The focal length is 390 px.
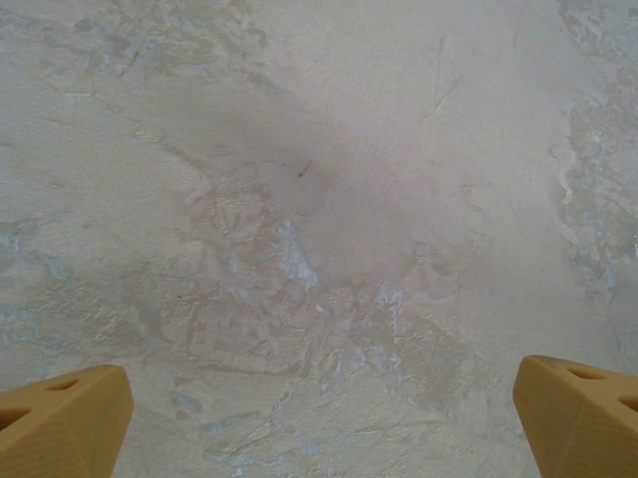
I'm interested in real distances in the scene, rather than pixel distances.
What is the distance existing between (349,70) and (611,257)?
225 mm

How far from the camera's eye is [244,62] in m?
0.21

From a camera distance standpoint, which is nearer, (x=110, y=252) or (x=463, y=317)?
(x=110, y=252)

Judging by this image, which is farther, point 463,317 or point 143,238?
point 463,317

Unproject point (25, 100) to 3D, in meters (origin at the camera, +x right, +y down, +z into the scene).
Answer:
(-0.127, -0.060, 0.169)

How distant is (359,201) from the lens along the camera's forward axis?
21.3 cm

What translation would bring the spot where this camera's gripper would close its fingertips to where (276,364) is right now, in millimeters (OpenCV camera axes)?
(-18, 24, 81)

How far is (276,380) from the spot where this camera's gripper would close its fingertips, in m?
0.09

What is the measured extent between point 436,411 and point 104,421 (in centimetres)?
15.9

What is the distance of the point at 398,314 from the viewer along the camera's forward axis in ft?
0.66

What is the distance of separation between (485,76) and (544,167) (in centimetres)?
7.8

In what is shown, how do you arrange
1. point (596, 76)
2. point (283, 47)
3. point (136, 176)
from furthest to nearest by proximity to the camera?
1. point (596, 76)
2. point (283, 47)
3. point (136, 176)

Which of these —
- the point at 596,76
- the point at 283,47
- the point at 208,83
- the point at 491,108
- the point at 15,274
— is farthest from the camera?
the point at 596,76

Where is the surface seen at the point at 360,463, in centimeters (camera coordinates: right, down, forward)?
(2.1, 10.3, 17.5)

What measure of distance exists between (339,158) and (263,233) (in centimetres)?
6.3

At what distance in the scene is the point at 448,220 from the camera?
0.758 ft

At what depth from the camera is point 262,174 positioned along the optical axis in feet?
0.65

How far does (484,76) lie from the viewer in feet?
0.92

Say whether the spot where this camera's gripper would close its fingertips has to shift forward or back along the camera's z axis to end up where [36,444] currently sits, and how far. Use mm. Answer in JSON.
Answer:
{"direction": "back", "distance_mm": 25}

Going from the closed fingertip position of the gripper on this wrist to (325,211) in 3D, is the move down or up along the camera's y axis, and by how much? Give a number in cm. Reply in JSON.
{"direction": "up", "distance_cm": 4.7}

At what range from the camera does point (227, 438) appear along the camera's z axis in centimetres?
15.9

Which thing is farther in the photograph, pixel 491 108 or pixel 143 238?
pixel 491 108

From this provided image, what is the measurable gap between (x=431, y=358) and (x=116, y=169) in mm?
179

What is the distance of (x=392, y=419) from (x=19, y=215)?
187 mm

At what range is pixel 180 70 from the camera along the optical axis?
0.652 feet

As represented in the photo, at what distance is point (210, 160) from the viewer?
0.625ft

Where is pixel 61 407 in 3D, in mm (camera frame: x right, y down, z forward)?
(-49, 33, 74)
